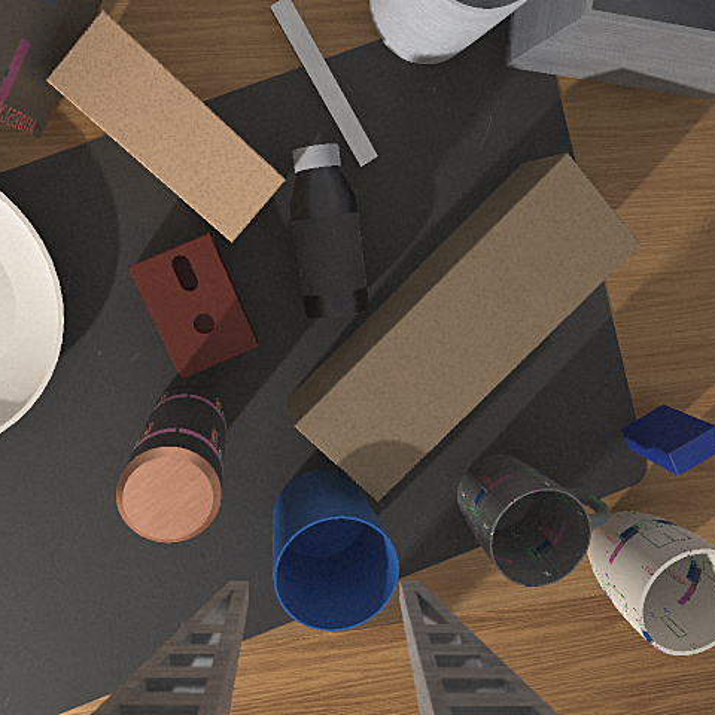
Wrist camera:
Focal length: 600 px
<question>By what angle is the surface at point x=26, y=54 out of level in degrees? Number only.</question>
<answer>90</answer>
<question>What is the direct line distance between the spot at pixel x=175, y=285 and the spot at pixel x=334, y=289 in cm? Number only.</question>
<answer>10</answer>
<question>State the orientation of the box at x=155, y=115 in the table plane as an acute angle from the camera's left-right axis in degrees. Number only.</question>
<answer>42</answer>
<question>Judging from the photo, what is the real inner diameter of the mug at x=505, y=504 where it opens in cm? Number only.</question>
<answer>7</answer>
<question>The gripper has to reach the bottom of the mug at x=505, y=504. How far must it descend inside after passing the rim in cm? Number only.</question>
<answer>7</answer>
